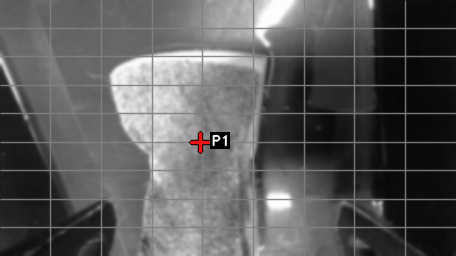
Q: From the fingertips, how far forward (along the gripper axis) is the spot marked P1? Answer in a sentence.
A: Along where the gripper points, the separation between its tips and the spot marked P1 is 1.0 cm.
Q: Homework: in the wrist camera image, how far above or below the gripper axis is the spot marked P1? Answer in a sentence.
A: Looking through the wrist camera, the vertical separation between the gripper's forward line and the spot marked P1 is 2.7 cm up.
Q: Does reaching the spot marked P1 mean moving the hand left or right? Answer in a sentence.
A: To grasp the spot marked P1, the jaws have to slide left.
